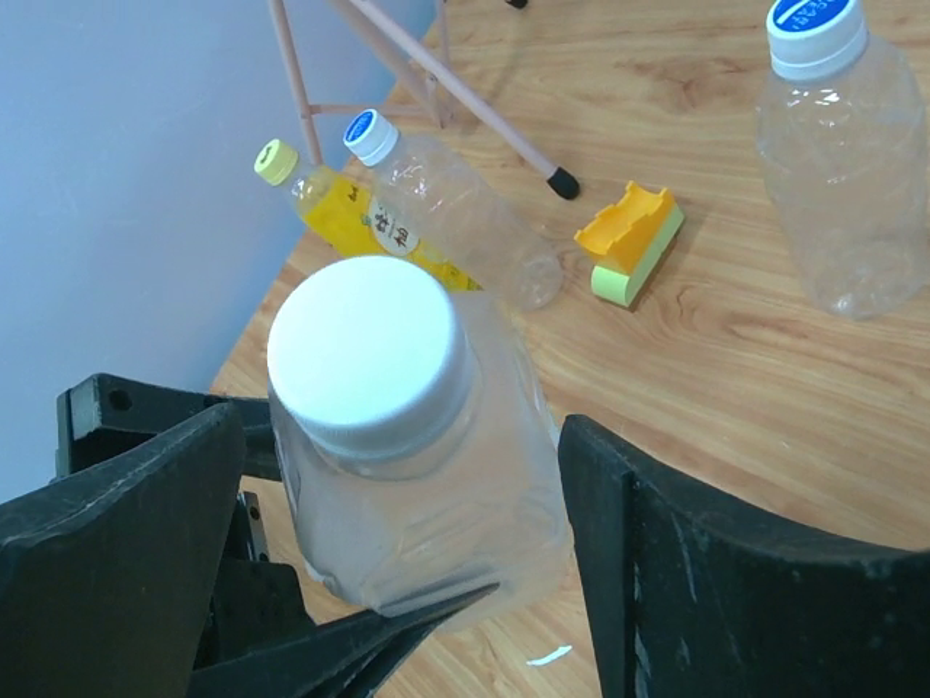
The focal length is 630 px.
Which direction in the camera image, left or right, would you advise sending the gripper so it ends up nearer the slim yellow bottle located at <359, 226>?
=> left
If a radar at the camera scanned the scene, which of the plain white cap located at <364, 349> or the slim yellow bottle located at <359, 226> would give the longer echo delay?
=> the slim yellow bottle
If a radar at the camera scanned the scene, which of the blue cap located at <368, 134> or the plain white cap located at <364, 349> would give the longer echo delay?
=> the blue cap
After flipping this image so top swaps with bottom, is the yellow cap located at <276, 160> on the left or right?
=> left
